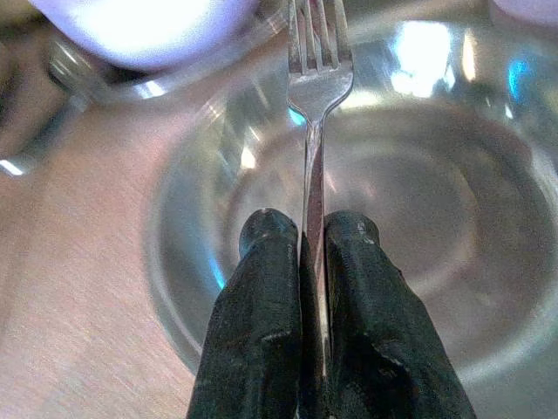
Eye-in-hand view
> Say the depth of pixel column 149, row 101. (in cm)
21.4
> Which is nearer to the camera, would you say: the slim silver metal fork @ column 316, row 106 or pixel column 273, row 233?
pixel column 273, row 233
> depth from camera for pixel column 164, row 92
(in cm)
20.5
> For this photo, is pixel column 189, row 174 or pixel column 261, row 268 closer to the camera?
pixel column 261, row 268
